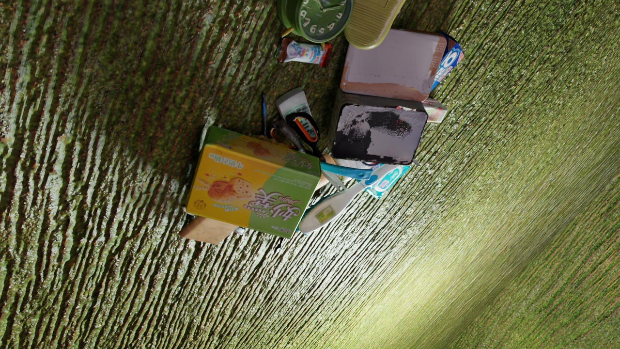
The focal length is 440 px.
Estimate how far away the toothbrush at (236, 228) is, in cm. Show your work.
Opposite edges: (182, 209), (244, 232)
Physical size across the view ≈ 13.9 cm
Apparent size = sqrt((244 - 182)^2 + (232 - 209)^2) = 66 px
Depth = focal length * physical size / apparent size = 440 * 13.9 / 66 = 92.7 cm
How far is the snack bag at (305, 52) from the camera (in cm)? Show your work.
Opposite edges: (281, 49), (329, 56)
Physical size across the view ≈ 8.4 cm
Apparent size = sqrt((329 - 281)^2 + (56 - 49)^2) = 49 px
Depth = focal length * physical size / apparent size = 440 * 8.4 / 49 = 75.4 cm
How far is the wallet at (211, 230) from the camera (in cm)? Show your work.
Opposite edges: (179, 234), (237, 226)
Physical size across the view ≈ 12.1 cm
Apparent size = sqrt((237 - 179)^2 + (234 - 226)^2) = 59 px
Depth = focal length * physical size / apparent size = 440 * 12.1 / 59 = 90.2 cm
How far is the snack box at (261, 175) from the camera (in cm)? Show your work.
Opposite edges: (196, 166), (309, 200)
Physical size across the view ≈ 21.5 cm
Apparent size = sqrt((309 - 196)^2 + (200 - 166)^2) = 118 px
Depth = focal length * physical size / apparent size = 440 * 21.5 / 118 = 80.2 cm
